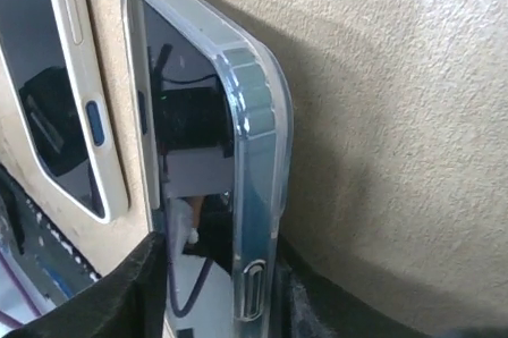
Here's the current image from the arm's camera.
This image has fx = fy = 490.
what is distance of the phone at pixel (x=206, y=86) to the camera

The phone at pixel (x=206, y=86) sits about 116 mm away.

Which side of the fingers is the phone at pixel (x=206, y=86) on, and how far over?

That's 2 mm to the left.

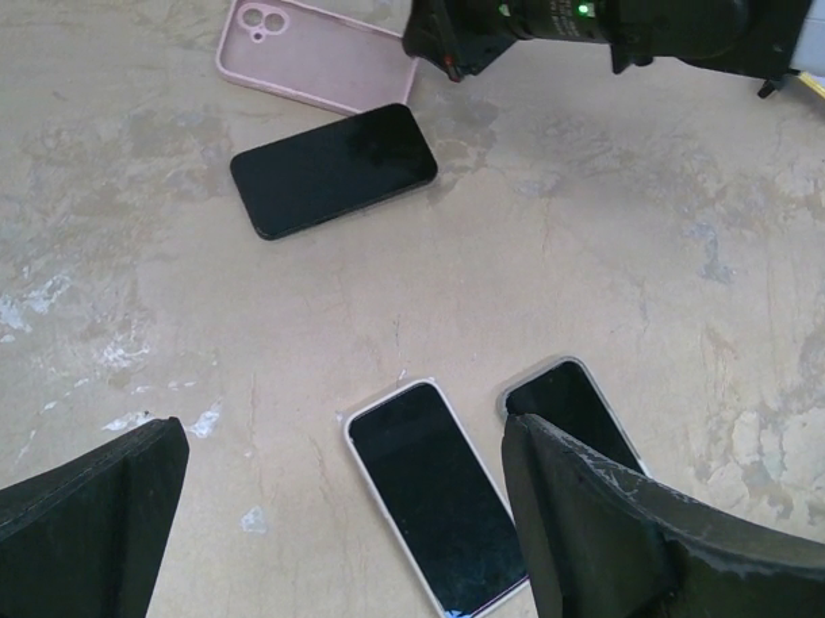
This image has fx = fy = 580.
what is distance of the pink rubbery phone case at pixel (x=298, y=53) to the camera

The pink rubbery phone case sits about 472 mm away.

Which side of the fingers is the black phone at pixel (x=314, y=176) on, and how far over?

That's 39 mm to the left.

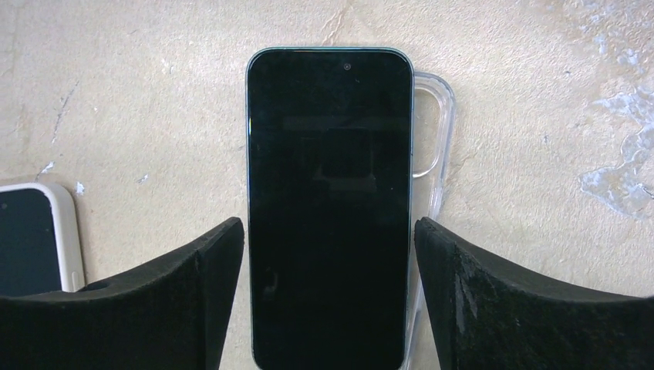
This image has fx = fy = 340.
what is distance of the white-rimmed phone case at pixel (x=66, y=235) to the camera

The white-rimmed phone case at pixel (x=66, y=235) sits about 169 mm away.

Which side of the fingers is the white-rimmed phone case at pixel (x=66, y=235) on, and how far over?

That's 134 mm to the left.

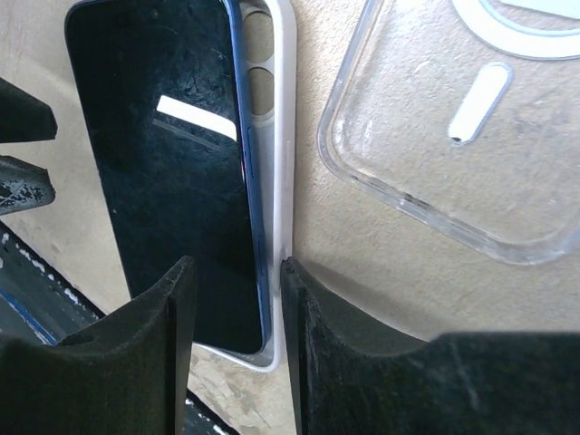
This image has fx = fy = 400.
what is distance of the white-rimmed phone case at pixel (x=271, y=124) to the camera

The white-rimmed phone case sits about 136 mm away.

Which side of the fingers is the white-rimmed phone case on, and how far over?

That's 11 mm to the right.

